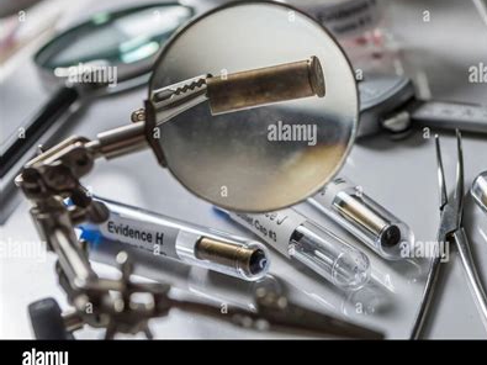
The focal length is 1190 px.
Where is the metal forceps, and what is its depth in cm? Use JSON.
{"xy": [462, 246], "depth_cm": 49.6}
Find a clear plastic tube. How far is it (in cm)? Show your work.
Position in the image: (181, 242)
Edges: (80, 227), (268, 266)
Size in the image = √((268 − 80)² + (266 − 227)²) = 192 px
Physical size ≈ 8.4 cm
Distance from the camera = focal length × physical size / size in the image = 1190 × 8.4 / 192 = 52.1 cm
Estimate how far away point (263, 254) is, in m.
0.509
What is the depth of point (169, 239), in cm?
52.8
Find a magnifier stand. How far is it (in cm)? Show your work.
Position in the image: (80, 209)
Edges: (33, 324), (312, 58)
Size in the image = √((312 − 33)² + (324 − 58)²) = 385 px
Physical size ≈ 15.2 cm
Distance from the camera = focal length × physical size / size in the image = 1190 × 15.2 / 385 = 47.0 cm
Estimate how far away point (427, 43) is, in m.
0.680
